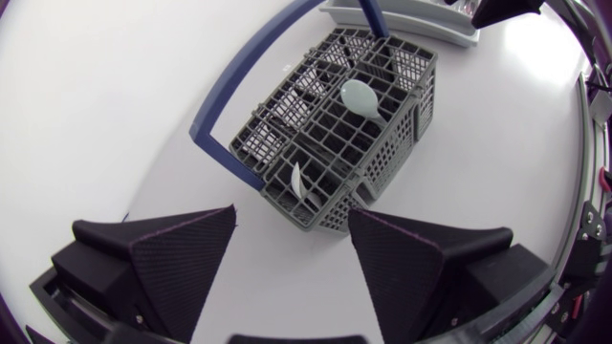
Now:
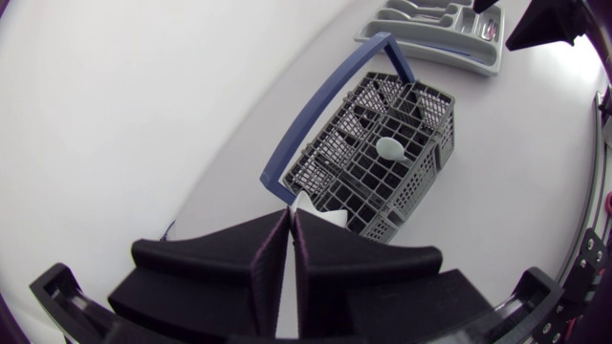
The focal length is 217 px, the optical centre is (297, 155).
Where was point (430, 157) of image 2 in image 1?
[408, 119]
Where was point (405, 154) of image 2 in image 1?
[379, 110]
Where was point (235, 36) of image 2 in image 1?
[195, 6]
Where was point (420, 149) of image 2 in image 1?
[397, 105]
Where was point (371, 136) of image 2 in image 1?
[335, 91]
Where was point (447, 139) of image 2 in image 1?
[426, 103]
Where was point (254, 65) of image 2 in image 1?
[212, 37]
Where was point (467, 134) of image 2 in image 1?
[446, 104]
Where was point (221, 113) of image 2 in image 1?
[174, 88]
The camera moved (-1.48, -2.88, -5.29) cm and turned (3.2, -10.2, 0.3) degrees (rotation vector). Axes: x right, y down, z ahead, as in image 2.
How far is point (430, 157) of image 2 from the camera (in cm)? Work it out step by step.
In image 1: (408, 119)
Lens distortion: too large to triangulate
Depth by eye ≈ 22.7 cm
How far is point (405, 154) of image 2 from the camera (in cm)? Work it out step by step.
In image 1: (379, 110)
Lens distortion: too large to triangulate
Depth by eye ≈ 21.9 cm
